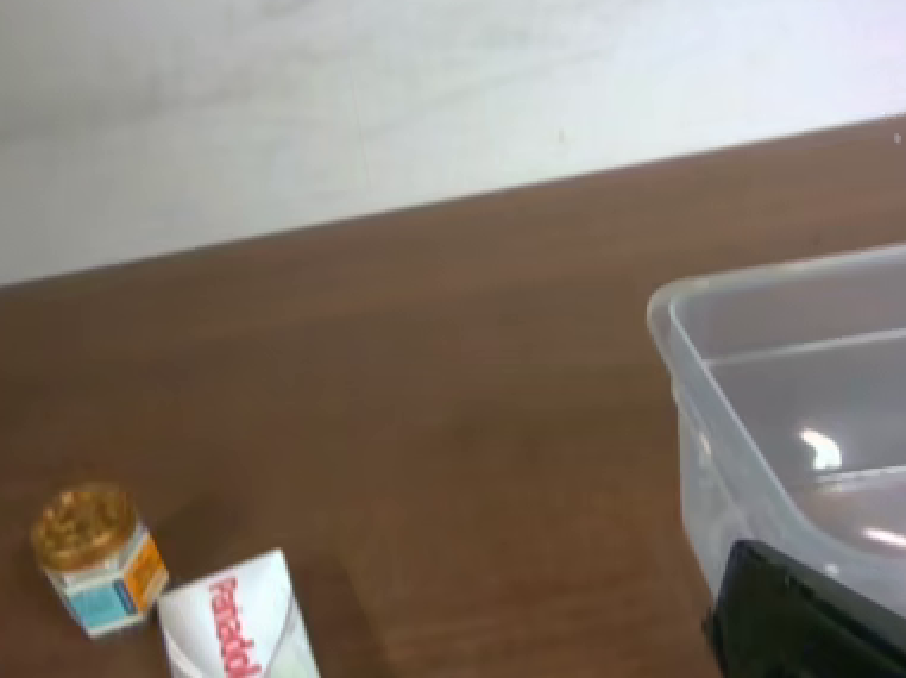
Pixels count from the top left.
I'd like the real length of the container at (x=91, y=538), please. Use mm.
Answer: 60
